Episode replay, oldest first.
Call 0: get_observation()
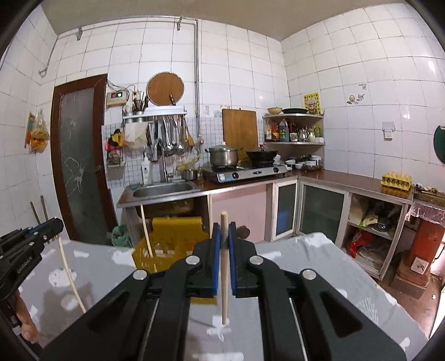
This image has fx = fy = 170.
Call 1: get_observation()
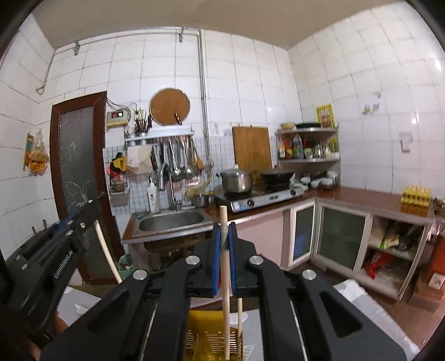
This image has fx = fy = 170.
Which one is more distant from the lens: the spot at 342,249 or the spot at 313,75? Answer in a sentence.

The spot at 313,75 is farther.

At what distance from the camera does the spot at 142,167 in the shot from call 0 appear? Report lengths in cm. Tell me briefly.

Estimated at 141cm.

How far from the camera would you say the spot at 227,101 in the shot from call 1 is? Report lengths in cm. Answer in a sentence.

It's 158cm away.

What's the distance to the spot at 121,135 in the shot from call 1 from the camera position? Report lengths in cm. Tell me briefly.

Somewhere near 124cm.

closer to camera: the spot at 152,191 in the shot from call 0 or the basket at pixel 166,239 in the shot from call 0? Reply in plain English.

Closer: the basket at pixel 166,239 in the shot from call 0

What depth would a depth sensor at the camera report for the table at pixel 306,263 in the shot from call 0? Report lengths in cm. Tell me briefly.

Somewhere near 37cm.

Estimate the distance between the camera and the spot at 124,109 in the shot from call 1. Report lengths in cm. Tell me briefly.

Looks like 119cm.

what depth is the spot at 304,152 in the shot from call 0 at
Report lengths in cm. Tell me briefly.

199cm or so.

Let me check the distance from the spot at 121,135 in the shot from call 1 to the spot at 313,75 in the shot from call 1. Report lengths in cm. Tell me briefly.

About 226cm, straight-line.

